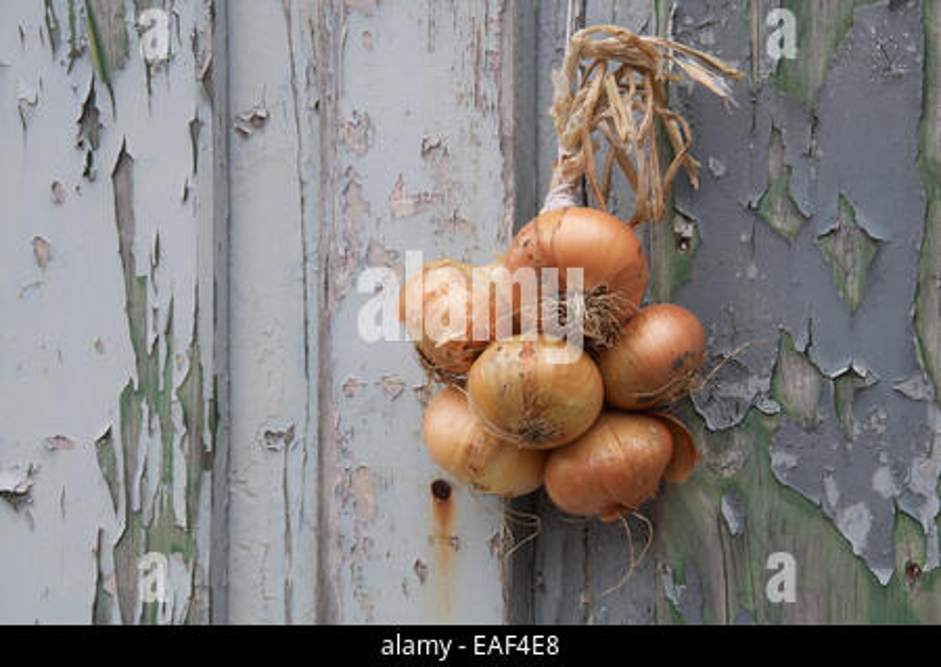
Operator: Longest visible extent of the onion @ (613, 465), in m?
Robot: ~0.078 metres.
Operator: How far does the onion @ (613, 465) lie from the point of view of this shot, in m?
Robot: ~0.672 metres.
